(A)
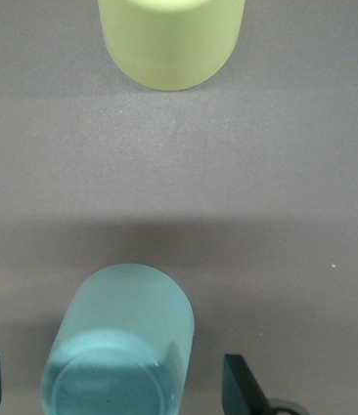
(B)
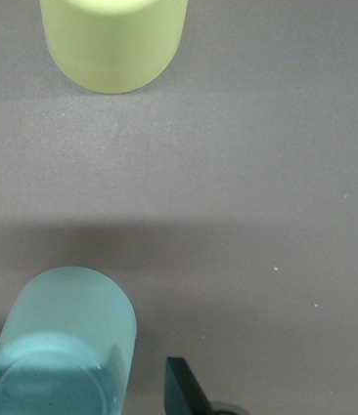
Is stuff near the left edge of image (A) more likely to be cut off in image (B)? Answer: Yes
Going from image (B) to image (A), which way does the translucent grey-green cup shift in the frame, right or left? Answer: Right
